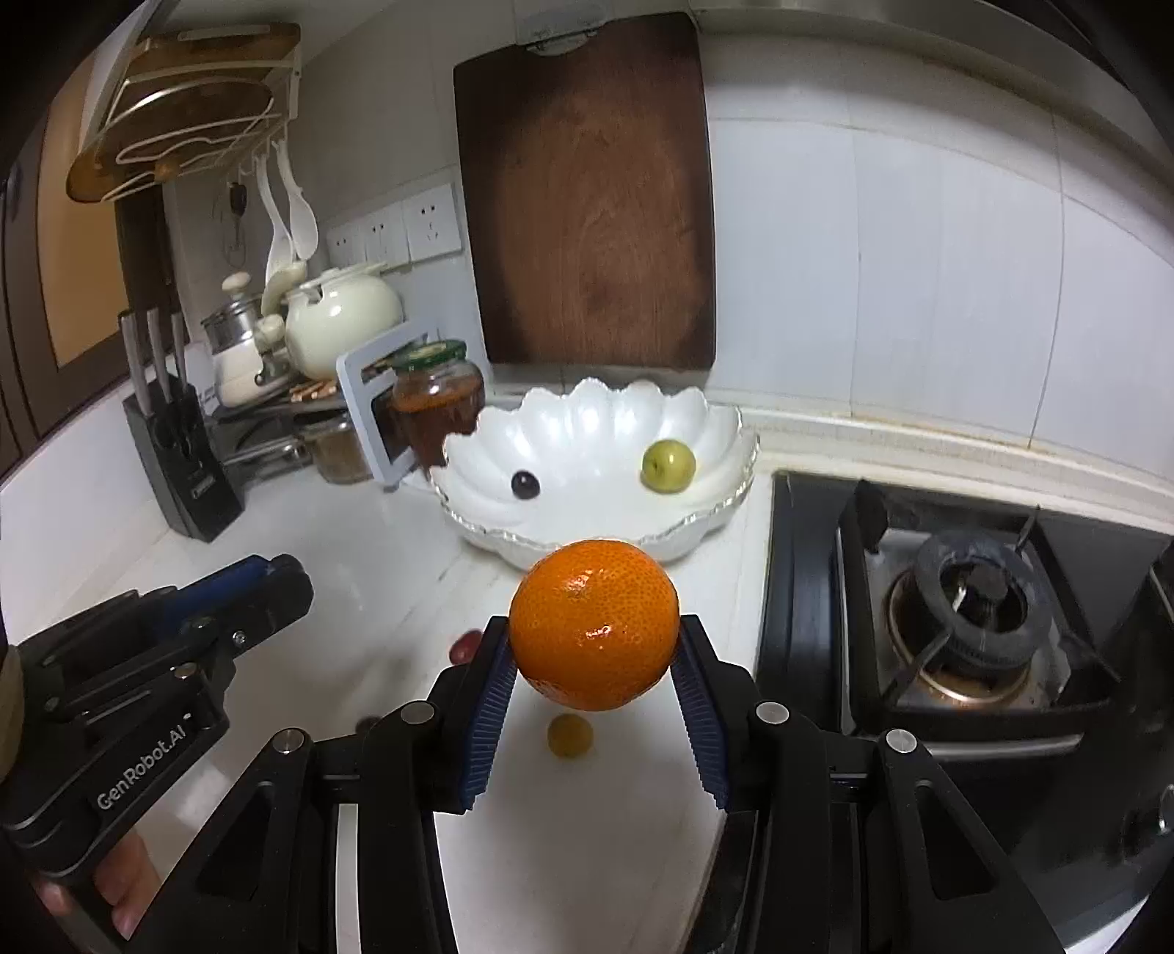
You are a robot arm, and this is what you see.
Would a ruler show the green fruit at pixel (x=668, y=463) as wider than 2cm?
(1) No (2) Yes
2
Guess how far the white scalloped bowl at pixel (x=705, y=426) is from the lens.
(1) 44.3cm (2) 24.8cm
1
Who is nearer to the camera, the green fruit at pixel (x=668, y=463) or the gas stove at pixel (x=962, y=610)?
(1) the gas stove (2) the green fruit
1
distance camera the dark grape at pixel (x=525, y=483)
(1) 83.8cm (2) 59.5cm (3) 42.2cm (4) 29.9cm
3
